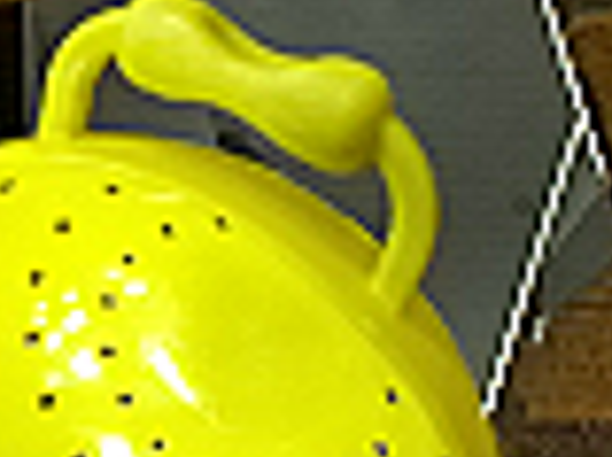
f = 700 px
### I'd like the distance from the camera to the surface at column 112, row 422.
0.153 metres

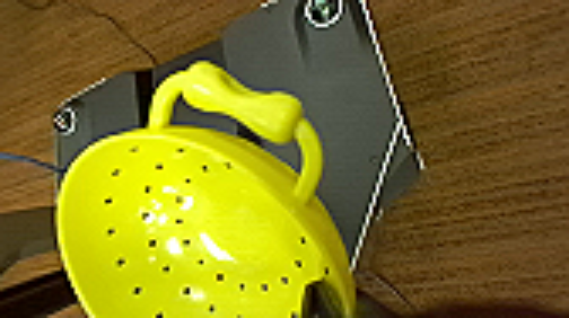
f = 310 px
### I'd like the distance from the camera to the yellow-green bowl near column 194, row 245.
0.152 metres

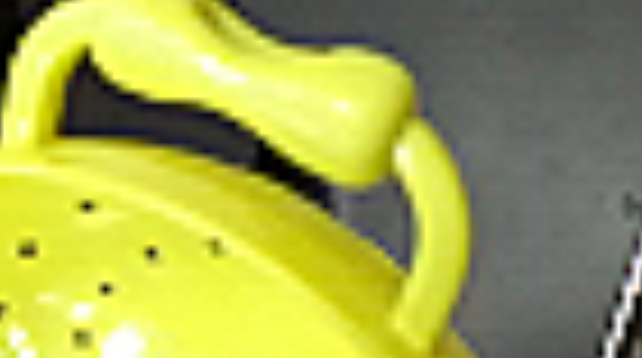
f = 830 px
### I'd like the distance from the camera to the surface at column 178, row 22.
0.123 metres

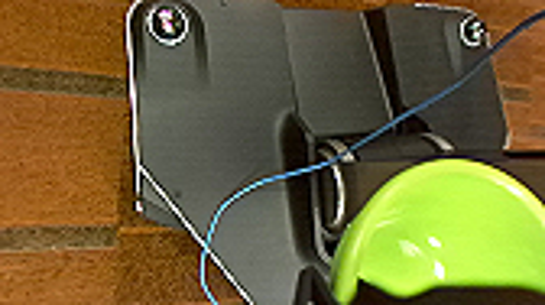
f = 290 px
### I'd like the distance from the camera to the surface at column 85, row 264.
0.626 metres

